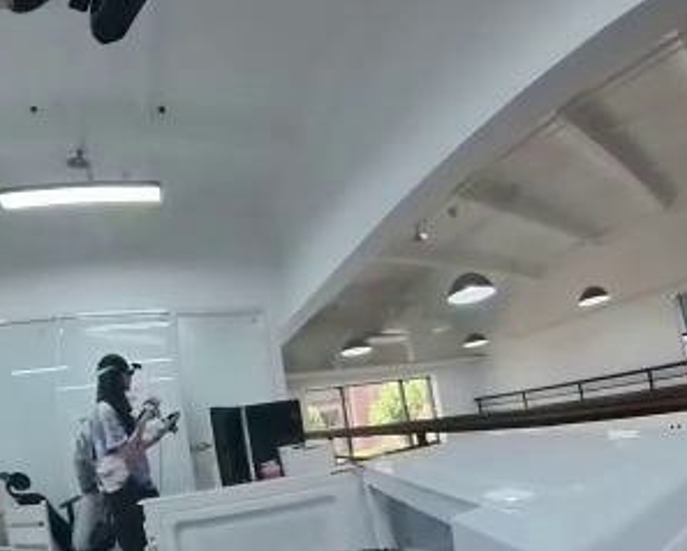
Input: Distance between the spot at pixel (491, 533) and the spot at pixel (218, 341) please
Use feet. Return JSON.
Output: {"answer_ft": 12.0}
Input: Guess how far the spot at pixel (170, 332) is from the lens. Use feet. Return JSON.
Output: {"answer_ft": 10.9}
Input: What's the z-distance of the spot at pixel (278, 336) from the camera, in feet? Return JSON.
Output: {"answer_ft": 12.5}
